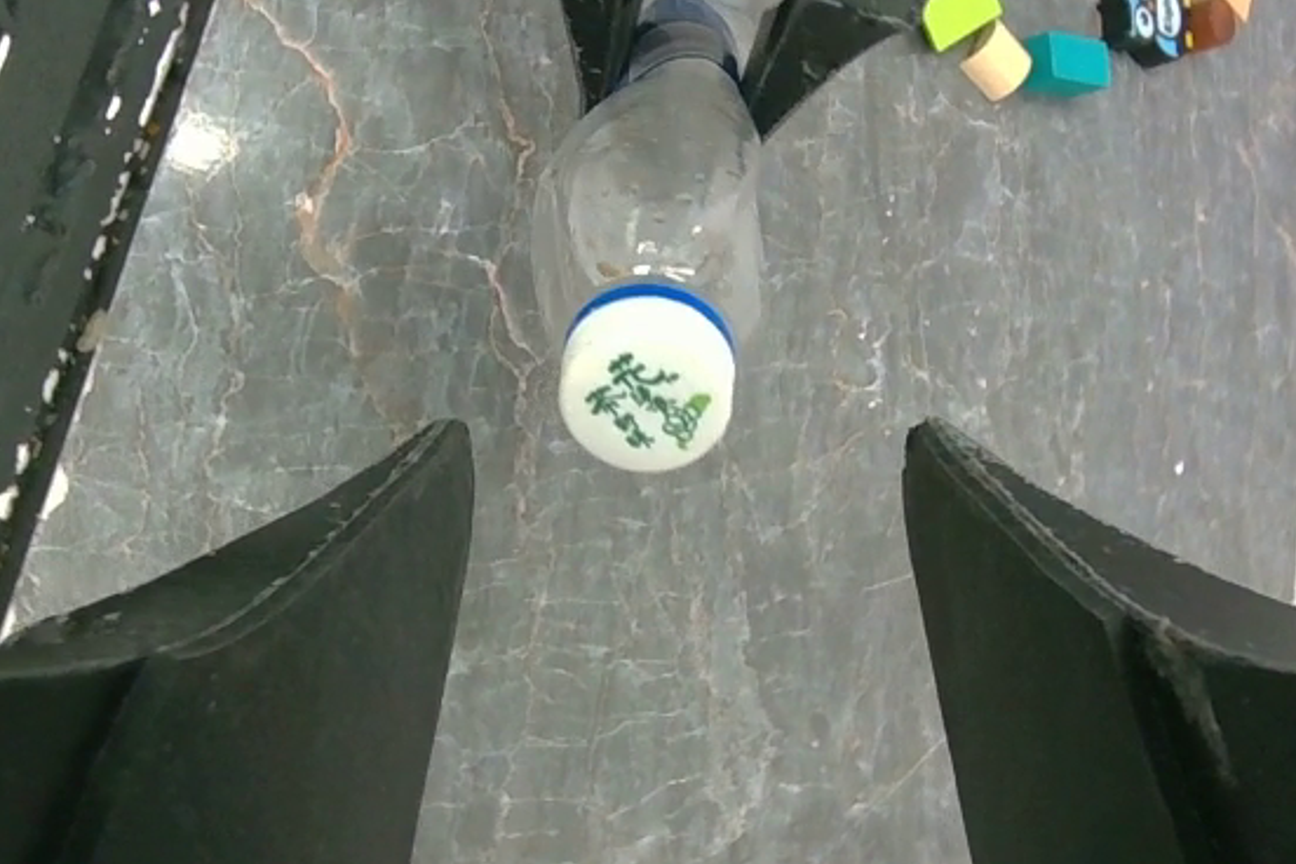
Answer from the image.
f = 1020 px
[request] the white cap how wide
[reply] 0.029 metres
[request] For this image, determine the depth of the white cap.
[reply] 0.170 metres
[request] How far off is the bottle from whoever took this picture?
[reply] 0.201 metres
